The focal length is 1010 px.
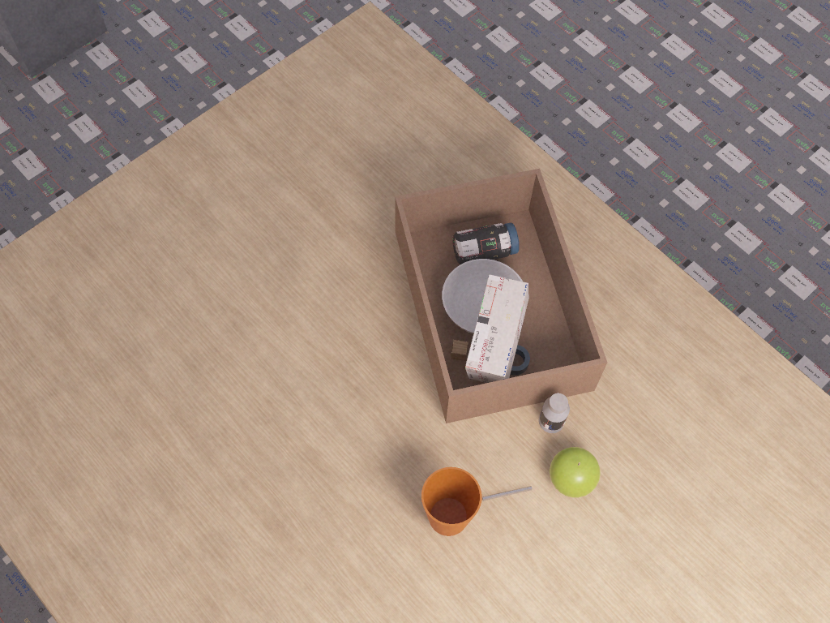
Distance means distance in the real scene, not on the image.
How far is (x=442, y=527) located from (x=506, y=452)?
0.660ft

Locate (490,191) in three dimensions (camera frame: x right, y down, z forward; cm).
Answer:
(13.4, -21.1, 179.1)

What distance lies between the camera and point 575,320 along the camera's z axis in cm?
171.9

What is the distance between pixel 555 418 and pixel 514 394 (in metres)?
0.077

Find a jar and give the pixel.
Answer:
[485,242]

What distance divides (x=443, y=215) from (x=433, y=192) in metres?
0.082

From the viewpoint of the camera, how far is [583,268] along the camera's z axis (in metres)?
1.826

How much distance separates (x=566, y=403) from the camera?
161.6 centimetres

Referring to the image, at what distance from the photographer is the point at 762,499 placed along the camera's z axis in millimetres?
1641

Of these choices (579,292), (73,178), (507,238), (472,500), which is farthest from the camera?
(73,178)

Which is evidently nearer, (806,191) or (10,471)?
(10,471)

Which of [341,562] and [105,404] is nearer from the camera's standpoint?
[341,562]

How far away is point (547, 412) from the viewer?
1.632 metres

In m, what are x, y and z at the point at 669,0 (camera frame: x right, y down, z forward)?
(0.773, -0.946, 3.087)

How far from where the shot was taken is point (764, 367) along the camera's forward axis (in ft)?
5.723

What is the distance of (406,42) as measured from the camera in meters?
2.055

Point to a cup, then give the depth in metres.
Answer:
[451, 500], 1.629 metres

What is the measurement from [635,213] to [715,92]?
1.629 feet

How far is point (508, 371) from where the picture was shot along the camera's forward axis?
164.0cm
